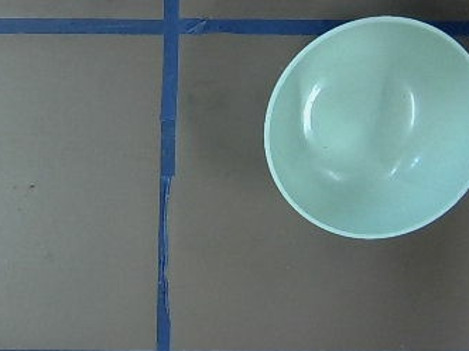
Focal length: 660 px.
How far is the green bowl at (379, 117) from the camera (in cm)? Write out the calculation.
Actual size ≈ 13.5 cm
Edges: (377, 17), (377, 237)
Size in pixels = 237 - 17 = 220 px
Depth = focal length · actual size / size in pixels = 660 · 13.5 / 220 = 40.5 cm
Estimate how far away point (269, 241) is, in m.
0.46
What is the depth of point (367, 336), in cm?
48.0
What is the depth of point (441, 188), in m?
0.41
